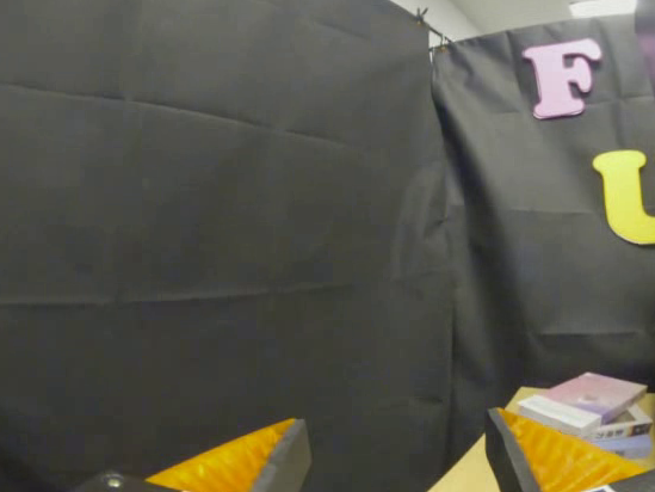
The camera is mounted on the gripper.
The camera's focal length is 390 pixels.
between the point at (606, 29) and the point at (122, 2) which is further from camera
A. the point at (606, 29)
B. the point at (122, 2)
A
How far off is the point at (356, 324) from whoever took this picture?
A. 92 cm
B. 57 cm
A
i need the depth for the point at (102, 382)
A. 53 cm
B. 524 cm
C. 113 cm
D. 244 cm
A
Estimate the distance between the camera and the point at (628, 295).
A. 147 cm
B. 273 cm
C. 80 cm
C
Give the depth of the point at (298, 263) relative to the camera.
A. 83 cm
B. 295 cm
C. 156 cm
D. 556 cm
A
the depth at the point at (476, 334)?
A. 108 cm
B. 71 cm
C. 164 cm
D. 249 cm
A
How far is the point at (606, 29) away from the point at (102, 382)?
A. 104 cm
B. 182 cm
B
